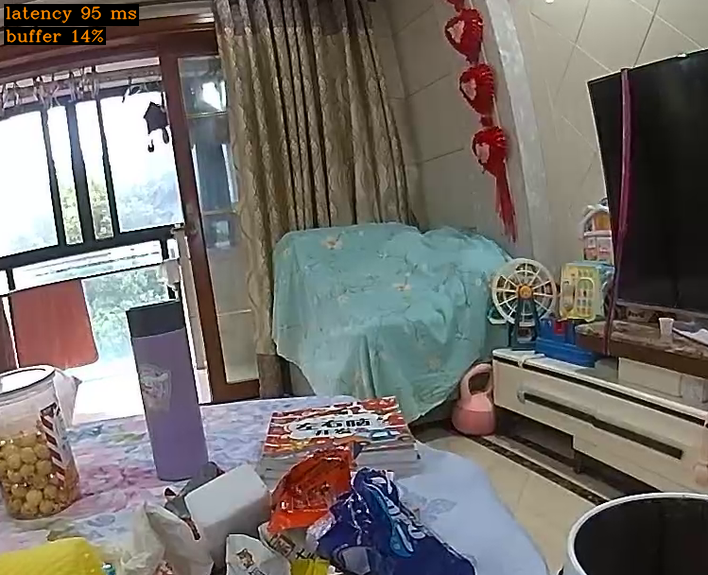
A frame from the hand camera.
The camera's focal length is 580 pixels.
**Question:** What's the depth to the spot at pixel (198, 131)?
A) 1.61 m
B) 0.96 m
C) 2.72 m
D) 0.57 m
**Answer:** C) 2.72 m

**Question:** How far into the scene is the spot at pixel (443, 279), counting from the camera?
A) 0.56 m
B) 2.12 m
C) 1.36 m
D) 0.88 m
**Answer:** B) 2.12 m

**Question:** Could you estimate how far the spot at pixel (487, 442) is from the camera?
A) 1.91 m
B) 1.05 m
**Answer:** A) 1.91 m

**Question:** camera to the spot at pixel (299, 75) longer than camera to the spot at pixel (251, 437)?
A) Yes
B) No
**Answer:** A) Yes

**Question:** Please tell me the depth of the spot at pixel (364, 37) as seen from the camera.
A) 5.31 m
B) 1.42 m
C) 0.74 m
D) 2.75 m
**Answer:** D) 2.75 m

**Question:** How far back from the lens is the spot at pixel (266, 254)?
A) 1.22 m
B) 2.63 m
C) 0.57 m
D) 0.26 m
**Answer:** B) 2.63 m

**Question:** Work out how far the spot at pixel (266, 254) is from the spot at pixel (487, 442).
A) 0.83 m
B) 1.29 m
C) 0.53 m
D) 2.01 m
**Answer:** B) 1.29 m

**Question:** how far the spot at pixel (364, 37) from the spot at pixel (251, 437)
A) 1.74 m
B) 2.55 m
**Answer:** B) 2.55 m

